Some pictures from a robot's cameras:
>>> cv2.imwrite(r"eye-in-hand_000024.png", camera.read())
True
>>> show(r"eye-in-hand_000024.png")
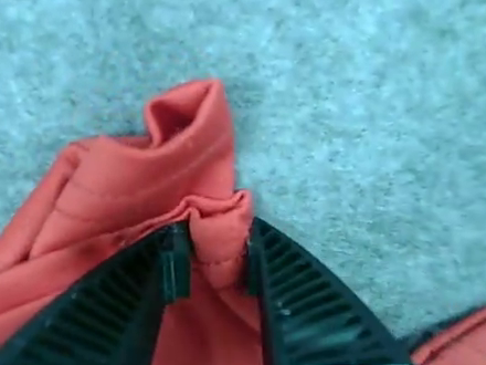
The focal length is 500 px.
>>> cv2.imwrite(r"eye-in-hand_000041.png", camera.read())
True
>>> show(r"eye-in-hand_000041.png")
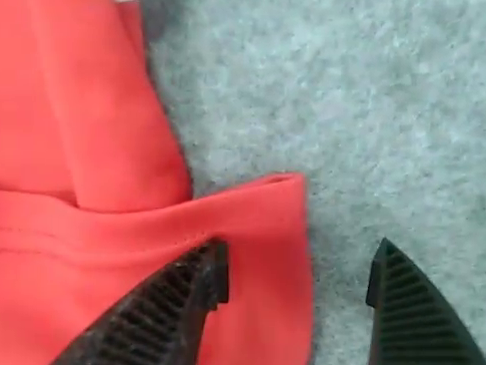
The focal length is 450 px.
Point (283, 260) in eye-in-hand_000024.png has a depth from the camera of 11 cm.
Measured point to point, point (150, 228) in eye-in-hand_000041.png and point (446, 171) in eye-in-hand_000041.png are 8 cm apart.
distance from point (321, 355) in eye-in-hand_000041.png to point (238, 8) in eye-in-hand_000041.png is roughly 11 cm
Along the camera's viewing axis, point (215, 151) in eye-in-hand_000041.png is 12 cm out.
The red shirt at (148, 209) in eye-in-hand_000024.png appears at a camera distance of 11 cm.
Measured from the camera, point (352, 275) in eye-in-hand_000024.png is 13 cm away.
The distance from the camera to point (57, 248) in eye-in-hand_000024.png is 12 cm.
